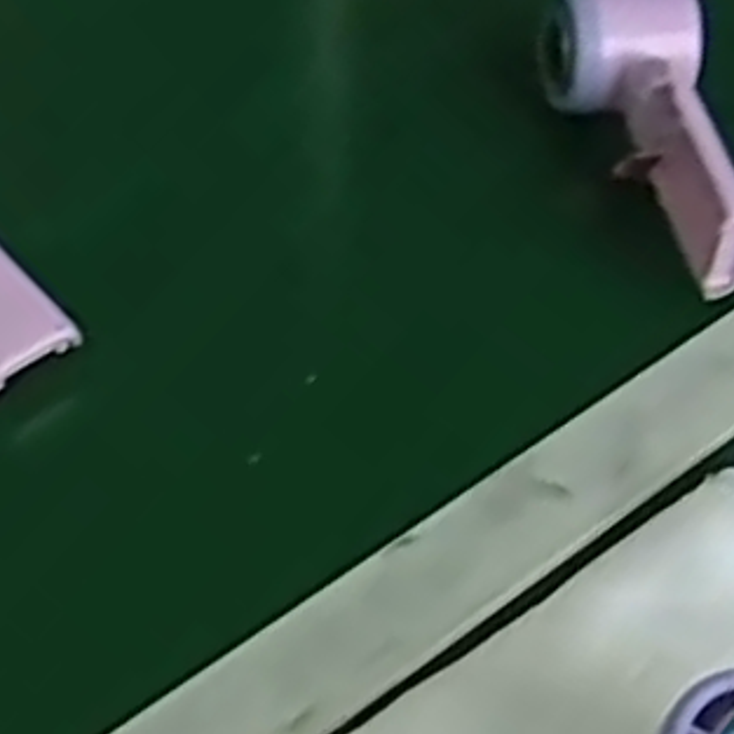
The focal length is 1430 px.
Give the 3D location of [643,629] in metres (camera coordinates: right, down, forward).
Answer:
(0.086, 0.082, 0.446)

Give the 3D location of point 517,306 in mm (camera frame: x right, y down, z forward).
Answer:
(65, -26, 618)

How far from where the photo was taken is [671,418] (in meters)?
0.515

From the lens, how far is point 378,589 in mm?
466

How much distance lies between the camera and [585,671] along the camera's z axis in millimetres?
437

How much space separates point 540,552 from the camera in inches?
18.98

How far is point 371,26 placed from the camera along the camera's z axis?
2.798 ft

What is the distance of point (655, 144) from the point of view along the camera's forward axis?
1.919 ft

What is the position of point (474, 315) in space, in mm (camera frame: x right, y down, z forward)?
(48, -22, 633)

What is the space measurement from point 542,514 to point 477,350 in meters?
0.156

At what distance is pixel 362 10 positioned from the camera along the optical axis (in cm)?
84.5

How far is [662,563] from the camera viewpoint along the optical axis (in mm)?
465

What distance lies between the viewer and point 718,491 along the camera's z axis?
1.581 ft
